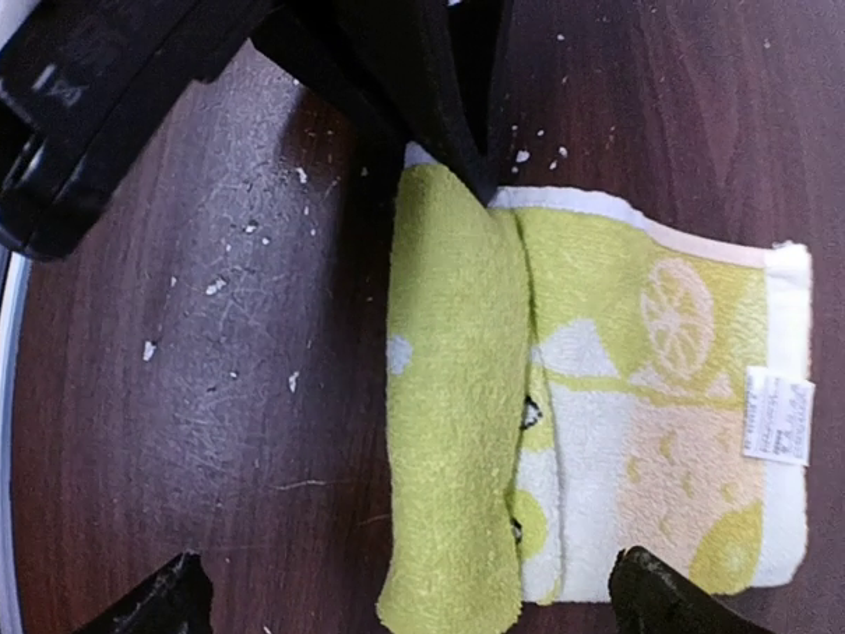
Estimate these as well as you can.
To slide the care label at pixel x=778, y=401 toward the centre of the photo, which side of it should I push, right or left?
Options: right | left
right
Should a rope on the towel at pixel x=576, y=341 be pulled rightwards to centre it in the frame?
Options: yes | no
no
